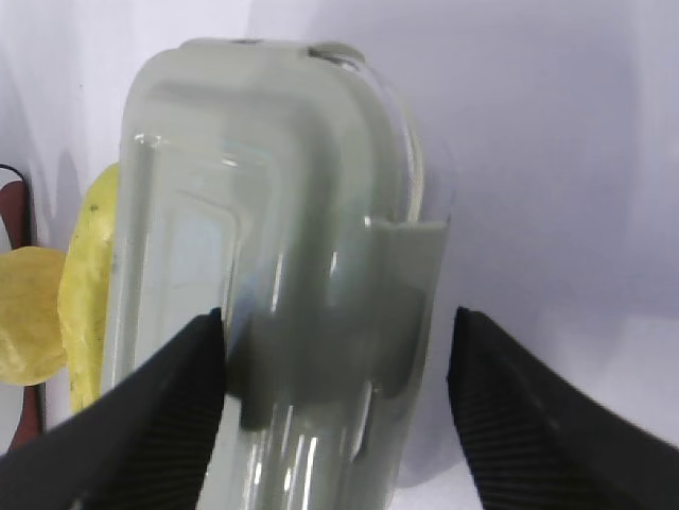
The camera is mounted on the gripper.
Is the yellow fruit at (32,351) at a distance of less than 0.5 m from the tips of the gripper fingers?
Yep.
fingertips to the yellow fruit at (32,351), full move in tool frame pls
Left 0.155 m, down 0.093 m and forward 0.126 m.
